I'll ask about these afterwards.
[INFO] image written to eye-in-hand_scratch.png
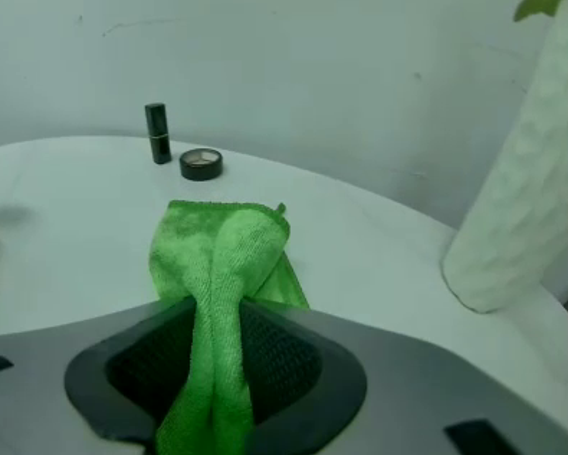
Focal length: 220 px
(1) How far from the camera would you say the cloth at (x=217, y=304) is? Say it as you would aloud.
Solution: one hundred five millimetres
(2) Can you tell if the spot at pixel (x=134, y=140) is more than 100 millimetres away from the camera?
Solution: yes
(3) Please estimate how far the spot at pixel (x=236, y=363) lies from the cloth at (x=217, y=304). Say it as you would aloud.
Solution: thirty-two millimetres
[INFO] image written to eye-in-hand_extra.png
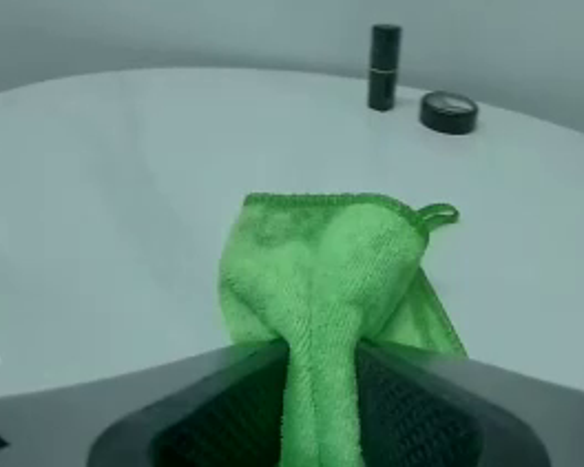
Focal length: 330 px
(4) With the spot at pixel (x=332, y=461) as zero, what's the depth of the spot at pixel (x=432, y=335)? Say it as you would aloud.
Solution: twenty-one millimetres
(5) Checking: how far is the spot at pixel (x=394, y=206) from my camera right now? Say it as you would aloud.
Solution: one hundred twenty-four millimetres
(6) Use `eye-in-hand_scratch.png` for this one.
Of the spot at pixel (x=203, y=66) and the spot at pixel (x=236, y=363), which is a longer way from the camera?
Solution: the spot at pixel (x=203, y=66)
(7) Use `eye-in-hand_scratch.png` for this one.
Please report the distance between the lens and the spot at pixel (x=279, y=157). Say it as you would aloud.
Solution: three hundred five millimetres
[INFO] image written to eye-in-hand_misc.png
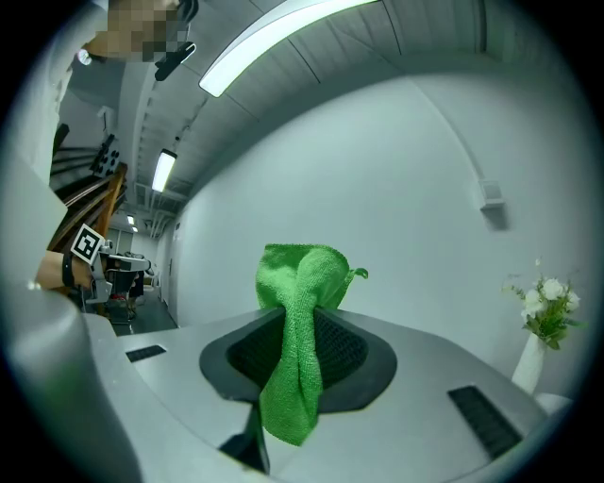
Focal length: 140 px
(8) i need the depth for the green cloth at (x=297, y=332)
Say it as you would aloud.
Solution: ninety-six millimetres
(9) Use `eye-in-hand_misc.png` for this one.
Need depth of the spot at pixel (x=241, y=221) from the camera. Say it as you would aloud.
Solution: nine hundred thirty millimetres
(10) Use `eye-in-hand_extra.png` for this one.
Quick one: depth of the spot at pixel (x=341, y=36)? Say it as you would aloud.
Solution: three hundred twenty-five millimetres
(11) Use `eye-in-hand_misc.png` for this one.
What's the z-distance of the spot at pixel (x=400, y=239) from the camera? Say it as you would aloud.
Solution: four hundred fifteen millimetres
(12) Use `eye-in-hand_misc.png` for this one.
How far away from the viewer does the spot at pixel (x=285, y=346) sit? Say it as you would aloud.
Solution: ninety-two millimetres
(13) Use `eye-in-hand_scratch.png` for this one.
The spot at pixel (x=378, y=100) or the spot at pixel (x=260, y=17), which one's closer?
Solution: the spot at pixel (x=260, y=17)
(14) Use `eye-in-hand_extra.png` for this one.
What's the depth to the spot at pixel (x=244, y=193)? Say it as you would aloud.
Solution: two hundred twelve millimetres
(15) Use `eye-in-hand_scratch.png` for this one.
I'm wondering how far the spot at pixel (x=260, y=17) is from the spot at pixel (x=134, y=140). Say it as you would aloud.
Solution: two hundred sixty millimetres
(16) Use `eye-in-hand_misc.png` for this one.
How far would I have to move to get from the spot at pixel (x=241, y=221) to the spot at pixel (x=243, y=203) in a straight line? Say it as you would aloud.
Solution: one hundred thirty-nine millimetres
